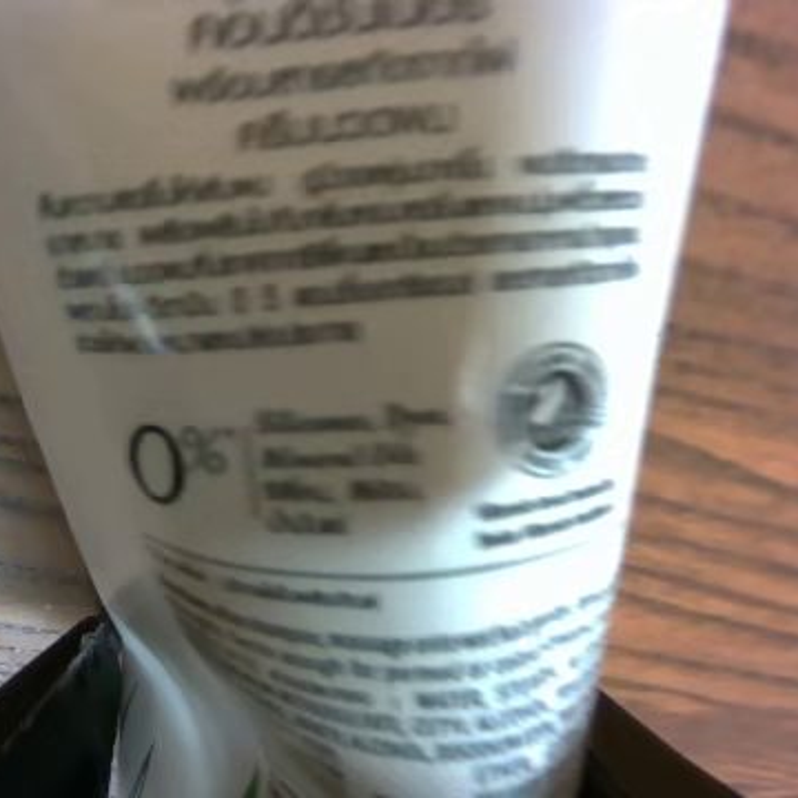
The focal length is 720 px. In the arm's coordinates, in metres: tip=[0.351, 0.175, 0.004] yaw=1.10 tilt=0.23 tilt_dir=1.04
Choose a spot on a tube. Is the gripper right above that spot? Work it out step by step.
Tube: at (322, 207)
Going straight down, the gripper lands at: (279, 597)
Offset right in the picture ≈ -0.002 m
Offset up in the picture ≈ 0.062 m
Picture right, in the arm's axes = (cos(yaw), sin(yaw)) = (cos(1.10), sin(1.10)) = (0.454, 0.891)
Picture up, in the arm's axes = (-sin(yaw), cos(yaw)) = (-0.891, 0.454)
Move = offset right × picture right + offset up × picture up = -0.002 × (0.454, 0.891) + 0.062 × (-0.891, 0.454) = (-0.056, 0.026) m
Goal = tip + move = (0.351, 0.175) + (-0.056, 0.026) = (0.295, 0.201) m
Length of the move = √((-0.056)² + 0.026²) = 0.062 m
Lined up (within 0.02 m)? 0.062 ≥ 0.02, so no
